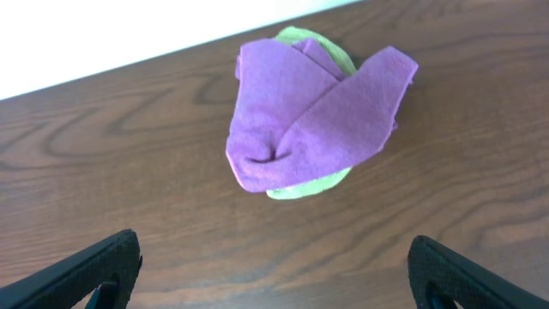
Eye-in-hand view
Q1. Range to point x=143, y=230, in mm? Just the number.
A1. 343

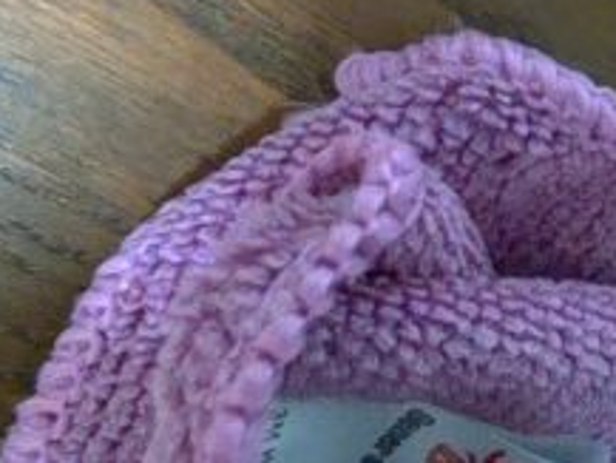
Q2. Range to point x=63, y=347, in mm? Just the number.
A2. 79

